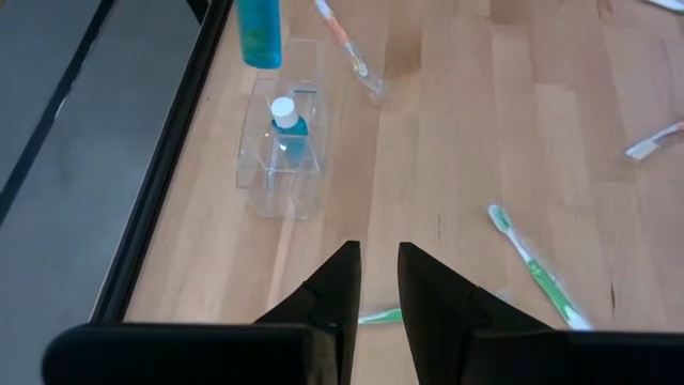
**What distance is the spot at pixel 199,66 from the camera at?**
The spot at pixel 199,66 sits about 46.5 centimetres away.

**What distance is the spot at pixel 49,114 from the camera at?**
The spot at pixel 49,114 sits about 159.3 centimetres away.

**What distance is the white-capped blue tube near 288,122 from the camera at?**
The white-capped blue tube near 288,122 sits about 32.7 centimetres away.

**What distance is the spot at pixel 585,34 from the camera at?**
The spot at pixel 585,34 sits about 45.6 centimetres away.

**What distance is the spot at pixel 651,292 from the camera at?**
The spot at pixel 651,292 sits about 32.5 centimetres away.

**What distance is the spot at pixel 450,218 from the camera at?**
The spot at pixel 450,218 sits about 36.9 centimetres away.

